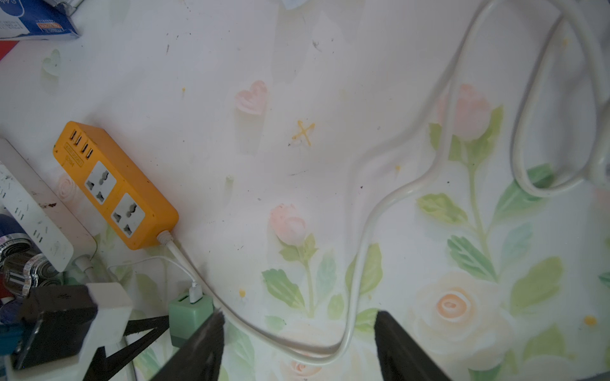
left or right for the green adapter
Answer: That's left.
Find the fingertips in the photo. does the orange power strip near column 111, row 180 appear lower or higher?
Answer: The orange power strip near column 111, row 180 is higher in the photo.
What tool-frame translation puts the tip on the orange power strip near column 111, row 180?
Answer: Roughly 0.208 m to the left, 0.000 m up and 0.154 m forward.
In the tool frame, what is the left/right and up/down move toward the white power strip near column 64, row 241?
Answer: In the end effector's frame, pointing the fingers straight at the white power strip near column 64, row 241 calls for a shift of 0.287 m to the left and 0.070 m down.
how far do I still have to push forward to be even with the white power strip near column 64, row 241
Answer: About 0.146 m.
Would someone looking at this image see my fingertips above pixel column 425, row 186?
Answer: No.
